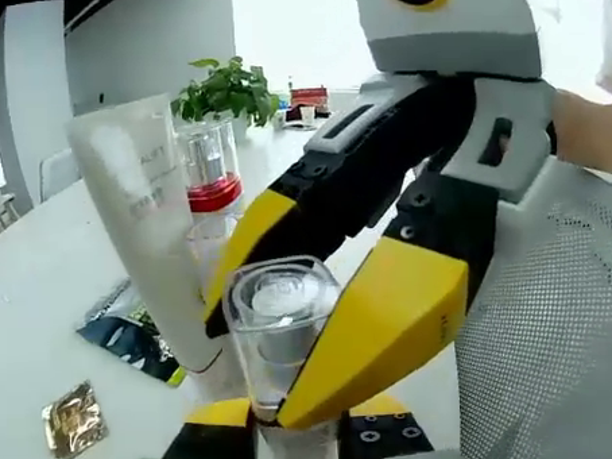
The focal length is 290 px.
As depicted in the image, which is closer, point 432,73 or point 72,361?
point 432,73

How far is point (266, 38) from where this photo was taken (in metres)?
2.02

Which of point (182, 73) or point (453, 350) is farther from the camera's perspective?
point (182, 73)

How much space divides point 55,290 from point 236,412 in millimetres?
369

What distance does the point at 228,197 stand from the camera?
0.530ft

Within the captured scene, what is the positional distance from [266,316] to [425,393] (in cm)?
16.4

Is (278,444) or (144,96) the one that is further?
(144,96)

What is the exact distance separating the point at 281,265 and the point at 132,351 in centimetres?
20.9

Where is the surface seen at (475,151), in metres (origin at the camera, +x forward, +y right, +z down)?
(0.065, 0.046, -0.022)

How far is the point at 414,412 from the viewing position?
0.496ft

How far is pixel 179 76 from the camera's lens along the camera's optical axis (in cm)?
223.1

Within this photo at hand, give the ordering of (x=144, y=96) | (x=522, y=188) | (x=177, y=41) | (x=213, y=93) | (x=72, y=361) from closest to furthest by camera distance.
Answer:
(x=522, y=188) < (x=72, y=361) < (x=213, y=93) < (x=177, y=41) < (x=144, y=96)

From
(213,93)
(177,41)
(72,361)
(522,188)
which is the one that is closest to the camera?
(522,188)

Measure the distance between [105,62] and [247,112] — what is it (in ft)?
9.09

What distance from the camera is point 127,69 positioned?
2212 mm

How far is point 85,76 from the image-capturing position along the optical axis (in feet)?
7.37

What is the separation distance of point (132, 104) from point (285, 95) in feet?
5.32

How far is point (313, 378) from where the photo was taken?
5.0 centimetres

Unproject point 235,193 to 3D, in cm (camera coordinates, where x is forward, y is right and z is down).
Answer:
(16.8, -4.3, -2.2)

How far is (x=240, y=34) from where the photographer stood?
2.03 m

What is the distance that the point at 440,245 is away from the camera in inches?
2.09

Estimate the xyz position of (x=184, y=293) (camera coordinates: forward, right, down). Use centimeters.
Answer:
(13.3, -6.2, 3.2)

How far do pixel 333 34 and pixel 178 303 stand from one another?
96.12 inches
